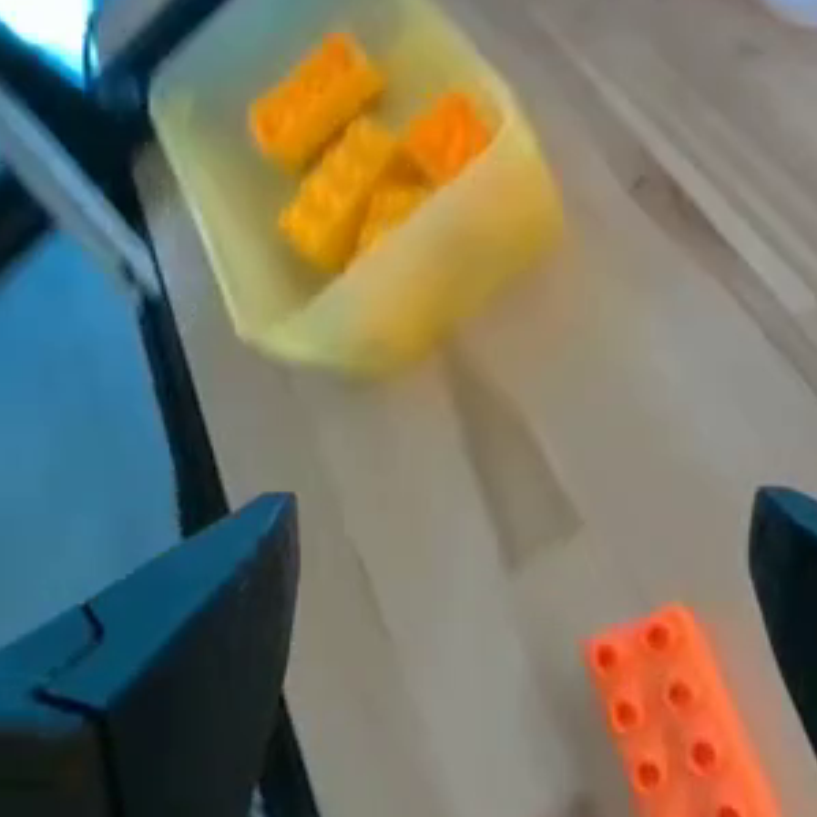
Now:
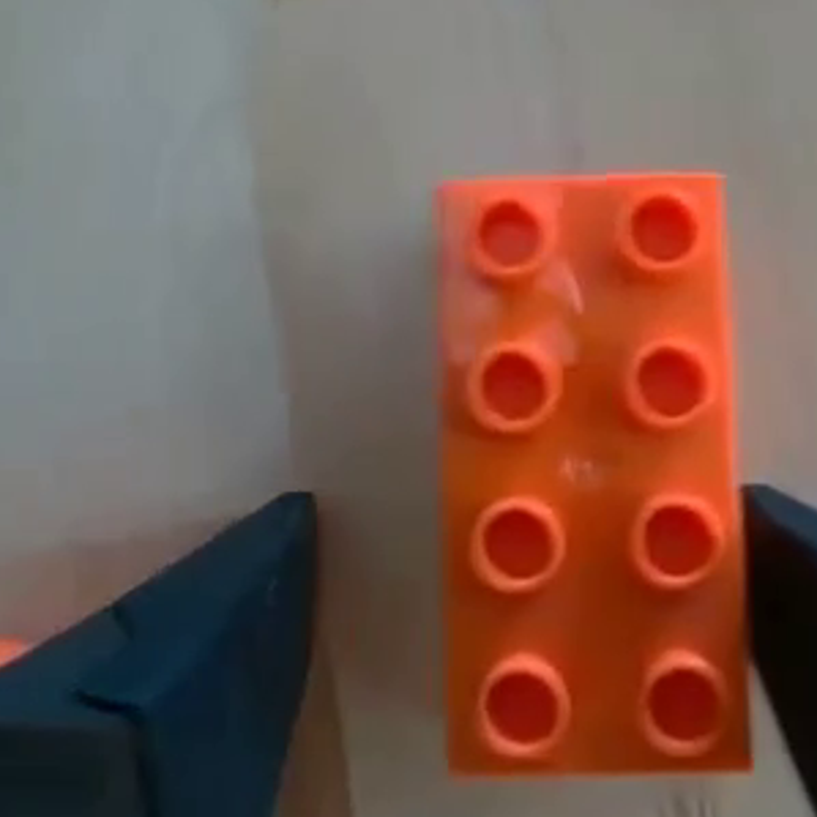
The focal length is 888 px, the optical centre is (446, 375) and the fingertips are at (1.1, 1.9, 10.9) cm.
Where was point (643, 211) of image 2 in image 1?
[650, 632]
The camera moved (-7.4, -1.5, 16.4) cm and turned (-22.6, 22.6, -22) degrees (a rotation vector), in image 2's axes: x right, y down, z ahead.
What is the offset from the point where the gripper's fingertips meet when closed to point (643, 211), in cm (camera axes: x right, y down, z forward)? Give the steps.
Match in image 1: (650, 632)
Lens distortion: small
Corrected for the turn = (650, 632) rotated by (22.6, -22.6, 22) degrees = (257, 267)
Parallax in x = 257 - 643 = -386 px
Pixels from centre = 257 - 446 = -189 px
Depth = (focal length * move right - pixels from centre * move ahead) / parallax = (888 * (-7.4) - (-189) * 16.4) / (-386) = (-6571.2 - (-3099.6)) / (-386) = -3471.6 / (-386) = 9.0 cm
Right of the camera = (x - centre x) * depth / focal length = (643 - 446) * 9.0 / 888 = 2.0 cm
Down from the camera = (y - centre y) * depth / focal length = (211 - 375) * 9.0 / 888 = -1.7 cm
From the fingertips = (right, down, depth) - fingertips = (2.0, -1.7, 9.0) - (1.1, 1.9, 10.9) = (0.9, -3.6, -1.9) cm
Would closing now pinch that exact spot? no
